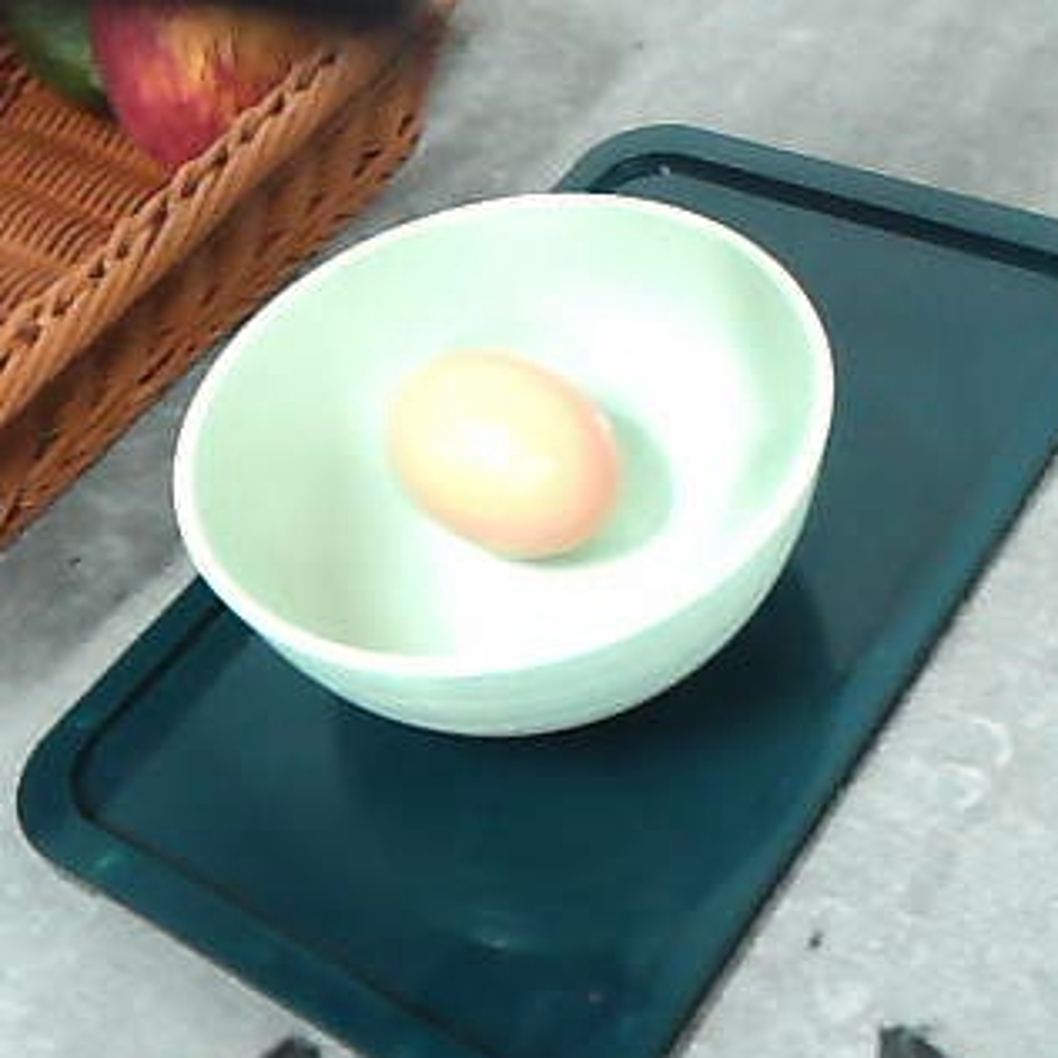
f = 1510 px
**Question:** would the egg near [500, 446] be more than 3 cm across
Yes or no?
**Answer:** yes

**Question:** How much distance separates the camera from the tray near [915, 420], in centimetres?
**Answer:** Roughly 36.4 cm.

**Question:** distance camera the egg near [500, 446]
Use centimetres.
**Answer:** Estimated at 32.8 cm.

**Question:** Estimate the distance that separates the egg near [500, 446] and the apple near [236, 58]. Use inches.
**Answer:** Best guess: 5.8 in.

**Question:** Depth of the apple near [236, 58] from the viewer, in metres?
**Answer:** The apple near [236, 58] sits about 0.392 m away.

